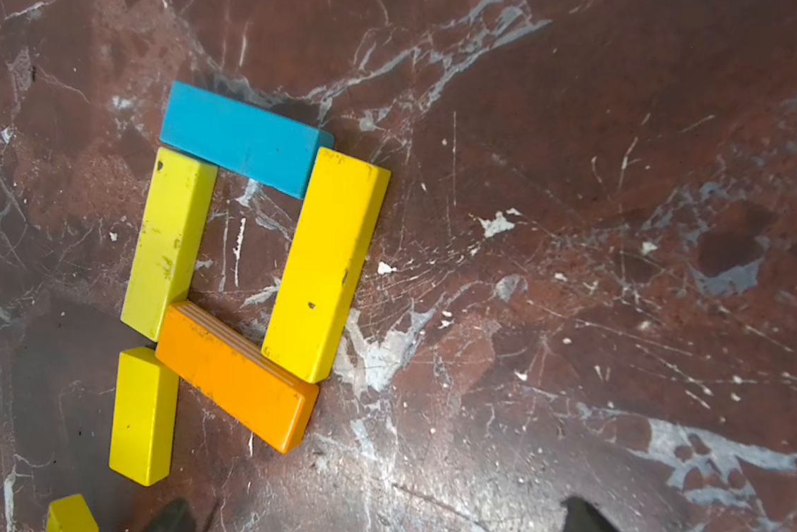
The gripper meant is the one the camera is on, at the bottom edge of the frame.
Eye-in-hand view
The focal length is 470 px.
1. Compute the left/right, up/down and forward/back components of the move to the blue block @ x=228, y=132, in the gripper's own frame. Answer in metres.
left 0.070 / up 0.034 / forward 0.158
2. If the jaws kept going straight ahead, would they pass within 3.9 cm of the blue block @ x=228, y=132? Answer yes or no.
No.
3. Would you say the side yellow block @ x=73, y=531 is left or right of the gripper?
left
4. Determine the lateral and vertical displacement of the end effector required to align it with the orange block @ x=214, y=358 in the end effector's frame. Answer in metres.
left 0.078 / down 0.057
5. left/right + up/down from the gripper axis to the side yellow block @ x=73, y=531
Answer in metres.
left 0.154 / down 0.141
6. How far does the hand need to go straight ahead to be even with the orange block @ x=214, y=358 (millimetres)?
118
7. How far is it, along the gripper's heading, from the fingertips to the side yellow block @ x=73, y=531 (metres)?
0.093
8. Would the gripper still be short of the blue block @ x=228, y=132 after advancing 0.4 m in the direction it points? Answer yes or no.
No.
